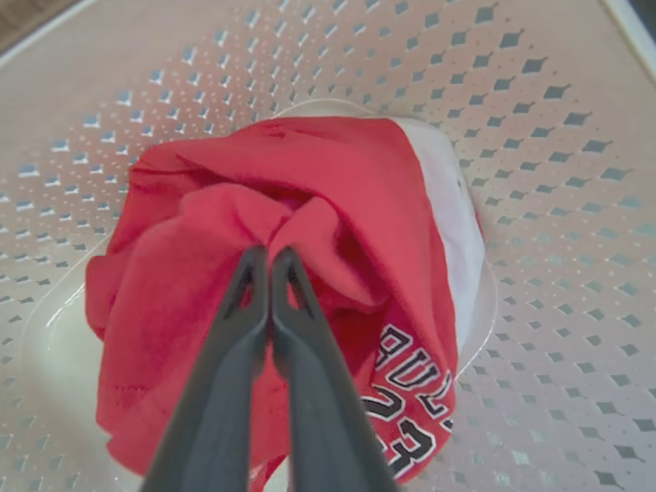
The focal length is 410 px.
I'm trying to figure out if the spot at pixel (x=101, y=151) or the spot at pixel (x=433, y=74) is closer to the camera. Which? The spot at pixel (x=101, y=151).
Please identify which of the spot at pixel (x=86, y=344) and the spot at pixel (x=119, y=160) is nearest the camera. The spot at pixel (x=119, y=160).
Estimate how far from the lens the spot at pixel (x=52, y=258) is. About 16.0 centimetres.
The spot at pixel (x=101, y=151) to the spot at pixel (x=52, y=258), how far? About 6.1 centimetres.
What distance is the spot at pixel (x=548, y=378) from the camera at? About 19.2 centimetres.
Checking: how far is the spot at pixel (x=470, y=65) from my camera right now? About 16.0 centimetres.
